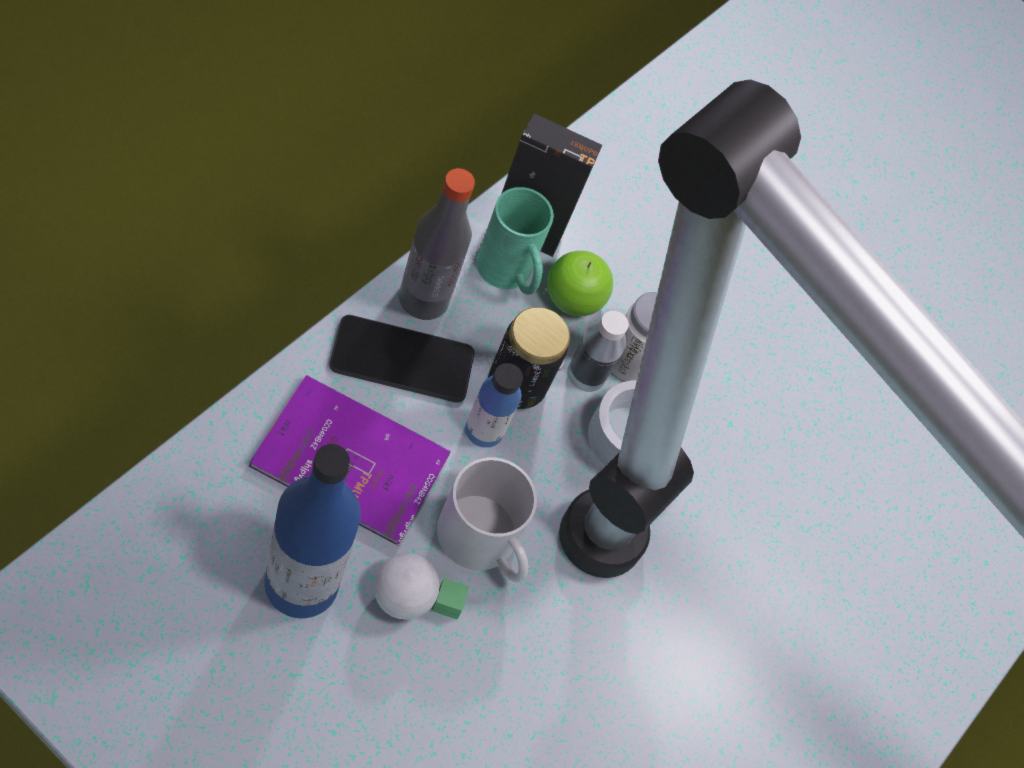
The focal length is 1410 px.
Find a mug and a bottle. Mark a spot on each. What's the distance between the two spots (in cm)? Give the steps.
Mug: pixel (510, 248), depth ≈ 159.1 cm
Bottle: pixel (598, 352), depth ≈ 154.9 cm
Gap across the image ≈ 15.3 cm
Depth gap = 159.1 − 154.9 = 4.2 cm
Distance = √(gap across the image² + depth gap²) = √(15.3² + 4.2²) = 15.9 cm
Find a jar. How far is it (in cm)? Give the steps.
Position in the image: (534, 351)
Opposite edges: (501, 343), (557, 371)
Apparent size = √((557 − 501)² + (371 − 343)²) = 63 px
True size ≈ 6.8 cm
Distance = focal length × true size ÷ apparent size = 1410 × 6.8 ÷ 63 = 152.2 cm
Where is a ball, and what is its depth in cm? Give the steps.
Position in the image: (406, 586)
Opposite edges: (383, 563), (429, 609)
Apparent size = √((429 − 383)² + (609 − 563)²) = 65 px
True size ≈ 6.5 cm
Distance = focal length × true size ÷ apparent size = 1410 × 6.5 ÷ 65 = 141.0 cm
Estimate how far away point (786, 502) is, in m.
1.61
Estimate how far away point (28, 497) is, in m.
2.36
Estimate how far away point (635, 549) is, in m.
1.50
